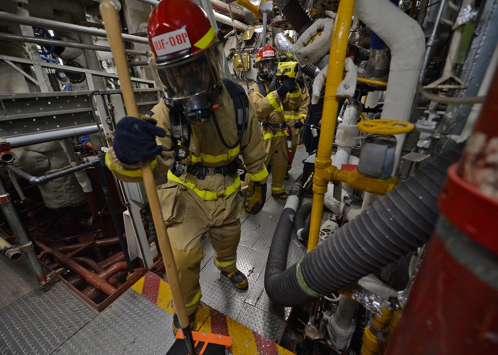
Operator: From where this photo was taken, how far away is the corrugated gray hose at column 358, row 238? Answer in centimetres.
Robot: 82.3cm
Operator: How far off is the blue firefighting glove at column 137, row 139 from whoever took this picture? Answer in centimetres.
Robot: 88.9cm
